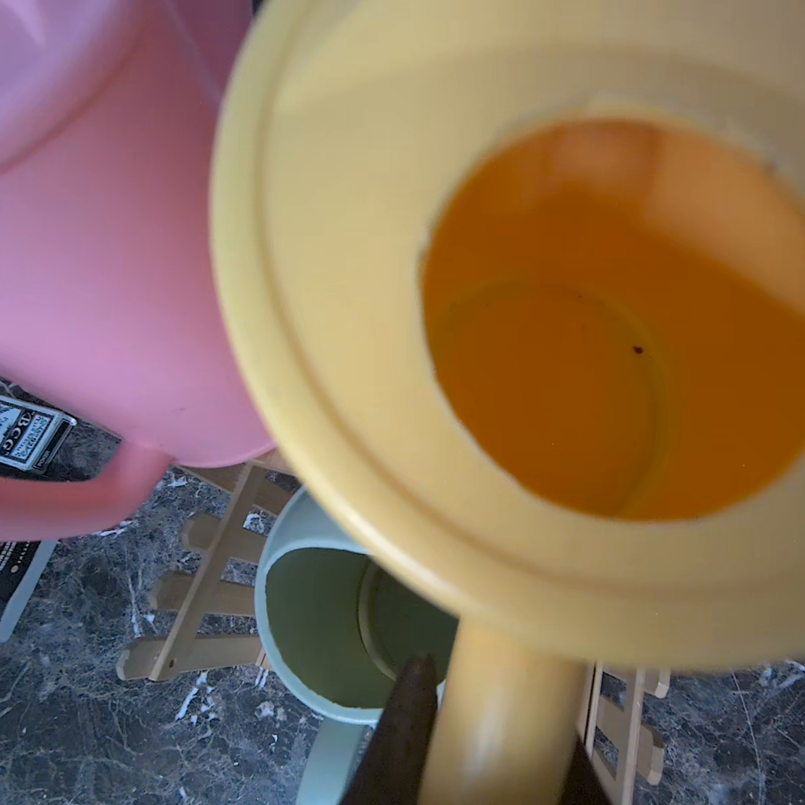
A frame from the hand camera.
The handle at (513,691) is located 4.1cm from the end effector's fingertips.
